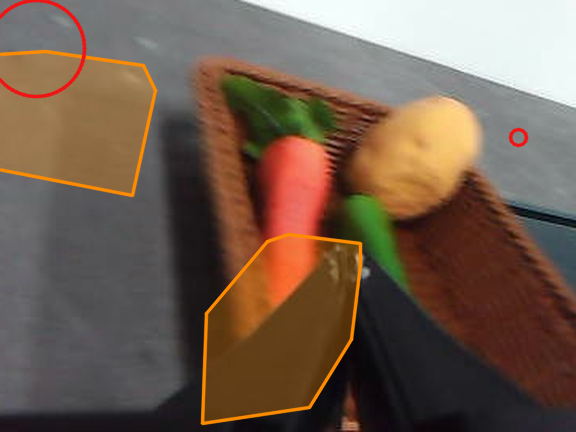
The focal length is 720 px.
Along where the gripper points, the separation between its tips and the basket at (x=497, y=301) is 22.4 centimeters.
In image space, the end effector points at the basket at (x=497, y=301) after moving down.
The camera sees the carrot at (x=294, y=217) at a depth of 36.2 centimeters.
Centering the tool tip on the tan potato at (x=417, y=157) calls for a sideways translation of 4.1 centimeters to the right.
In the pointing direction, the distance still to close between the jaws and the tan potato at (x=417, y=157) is 28.7 centimeters.
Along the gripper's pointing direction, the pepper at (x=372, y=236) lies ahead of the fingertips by 22.1 centimeters.
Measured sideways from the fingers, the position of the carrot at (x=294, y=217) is 2.7 centimeters to the left.
